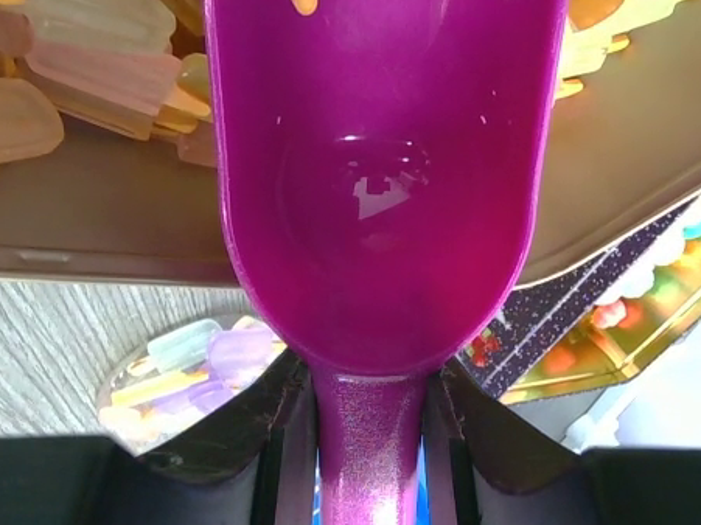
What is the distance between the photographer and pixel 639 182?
7.08 inches

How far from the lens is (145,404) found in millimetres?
251

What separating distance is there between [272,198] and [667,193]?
0.119m

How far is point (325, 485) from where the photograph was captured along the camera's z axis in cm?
12.6

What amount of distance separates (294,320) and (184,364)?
142mm

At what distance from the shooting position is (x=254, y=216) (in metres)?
0.119

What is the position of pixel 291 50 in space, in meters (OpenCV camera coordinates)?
(-0.011, -0.041, 0.121)

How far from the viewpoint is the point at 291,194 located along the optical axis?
0.129 meters

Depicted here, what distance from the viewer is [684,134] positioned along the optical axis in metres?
0.174

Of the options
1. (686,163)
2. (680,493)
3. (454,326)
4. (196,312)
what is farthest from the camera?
(196,312)

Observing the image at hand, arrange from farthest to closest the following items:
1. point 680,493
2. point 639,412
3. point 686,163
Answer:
1. point 639,412
2. point 686,163
3. point 680,493

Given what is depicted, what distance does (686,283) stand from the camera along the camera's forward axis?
1.258 feet

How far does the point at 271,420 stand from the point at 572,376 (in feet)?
1.046

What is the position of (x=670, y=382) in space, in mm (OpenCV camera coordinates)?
(384, 144, 702)

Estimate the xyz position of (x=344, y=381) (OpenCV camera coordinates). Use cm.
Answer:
(-0.1, 2.2, 11.5)

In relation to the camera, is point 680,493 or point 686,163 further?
point 686,163

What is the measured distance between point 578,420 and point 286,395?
65.1cm

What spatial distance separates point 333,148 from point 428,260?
0.105 feet

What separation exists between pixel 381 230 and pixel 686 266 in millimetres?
330

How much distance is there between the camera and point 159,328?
0.224m

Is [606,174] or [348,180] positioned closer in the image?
[348,180]

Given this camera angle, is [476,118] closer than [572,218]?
Yes

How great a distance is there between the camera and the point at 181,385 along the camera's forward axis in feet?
0.832
